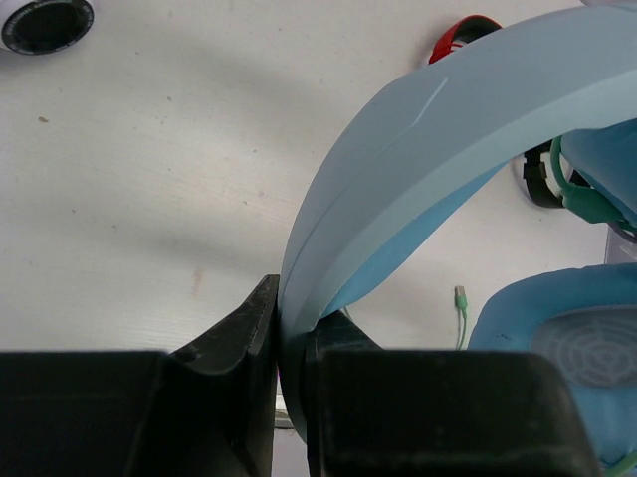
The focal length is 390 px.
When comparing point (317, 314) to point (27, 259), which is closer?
point (317, 314)

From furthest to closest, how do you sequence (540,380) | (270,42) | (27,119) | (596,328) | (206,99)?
1. (270,42)
2. (206,99)
3. (27,119)
4. (596,328)
5. (540,380)

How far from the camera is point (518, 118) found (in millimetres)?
68

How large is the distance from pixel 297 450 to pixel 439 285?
27.0cm

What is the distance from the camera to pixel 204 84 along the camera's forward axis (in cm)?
38.7

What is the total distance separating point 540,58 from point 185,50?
1.245ft

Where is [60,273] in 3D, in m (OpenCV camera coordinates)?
(-0.216, 0.027, 0.333)

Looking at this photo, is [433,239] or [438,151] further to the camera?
[433,239]

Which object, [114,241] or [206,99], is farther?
[206,99]

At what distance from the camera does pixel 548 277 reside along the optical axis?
0.668ft

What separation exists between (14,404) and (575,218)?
78.4 centimetres

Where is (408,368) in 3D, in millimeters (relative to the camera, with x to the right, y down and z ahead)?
(9, 12, 36)

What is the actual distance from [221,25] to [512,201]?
1.528 ft

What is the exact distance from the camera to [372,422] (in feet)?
0.109

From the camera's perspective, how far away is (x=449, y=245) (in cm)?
52.8

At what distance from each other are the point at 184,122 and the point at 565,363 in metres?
0.357

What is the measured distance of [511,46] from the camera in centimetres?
7.9

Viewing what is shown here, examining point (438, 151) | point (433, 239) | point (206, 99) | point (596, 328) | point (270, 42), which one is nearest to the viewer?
point (438, 151)

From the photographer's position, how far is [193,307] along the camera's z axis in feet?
1.254

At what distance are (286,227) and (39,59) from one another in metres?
0.264

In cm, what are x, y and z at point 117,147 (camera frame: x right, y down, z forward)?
(-17.5, -8.6, 35.2)

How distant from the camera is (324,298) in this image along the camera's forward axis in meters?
0.091

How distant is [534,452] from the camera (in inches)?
1.24
